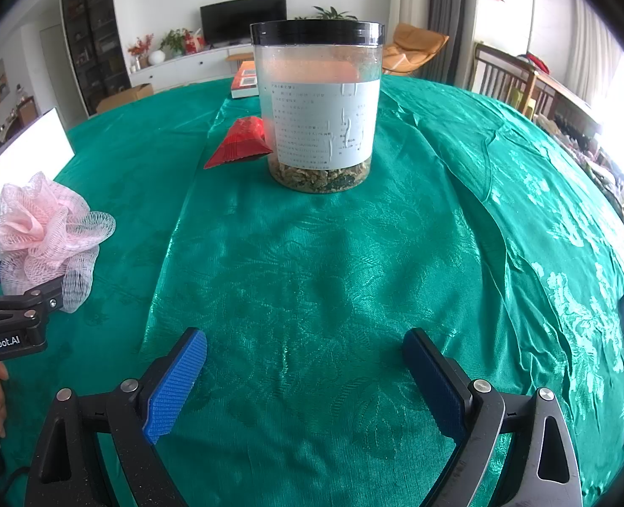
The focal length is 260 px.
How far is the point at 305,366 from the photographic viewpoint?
10.6cm

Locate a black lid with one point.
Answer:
[317, 33]

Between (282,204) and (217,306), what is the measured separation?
8.0 cm

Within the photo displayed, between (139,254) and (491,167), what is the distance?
32.5cm

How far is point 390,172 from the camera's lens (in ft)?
0.642

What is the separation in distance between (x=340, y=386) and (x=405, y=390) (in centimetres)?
2.9

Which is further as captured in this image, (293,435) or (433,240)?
(433,240)

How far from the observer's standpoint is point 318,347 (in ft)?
0.367

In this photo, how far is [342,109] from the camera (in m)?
0.132

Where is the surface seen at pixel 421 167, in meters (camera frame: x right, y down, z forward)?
(0.094, -0.074, 0.202)

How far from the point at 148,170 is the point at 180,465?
24.5 cm

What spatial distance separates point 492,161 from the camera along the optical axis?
0.227m

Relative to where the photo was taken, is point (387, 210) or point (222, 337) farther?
point (387, 210)

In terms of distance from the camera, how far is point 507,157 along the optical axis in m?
0.241

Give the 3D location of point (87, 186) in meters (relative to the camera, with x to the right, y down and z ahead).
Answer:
(-0.257, -0.080, 0.210)

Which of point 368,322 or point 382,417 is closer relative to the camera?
point 382,417

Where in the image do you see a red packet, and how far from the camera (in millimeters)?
[241, 143], 157 millimeters

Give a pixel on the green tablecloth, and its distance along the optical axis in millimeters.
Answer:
[305,276], 136 millimeters

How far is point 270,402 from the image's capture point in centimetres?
9.6

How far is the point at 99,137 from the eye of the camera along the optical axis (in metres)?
0.302
